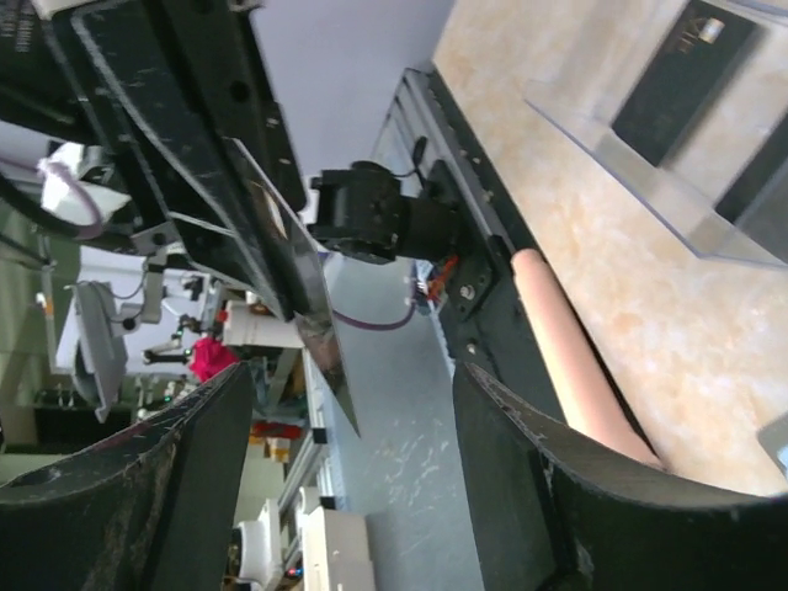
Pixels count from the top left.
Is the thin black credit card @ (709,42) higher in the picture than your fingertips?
yes
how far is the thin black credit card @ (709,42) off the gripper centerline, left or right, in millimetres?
204 mm to the right
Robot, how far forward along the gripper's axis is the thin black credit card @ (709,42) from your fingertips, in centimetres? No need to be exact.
about 23 cm
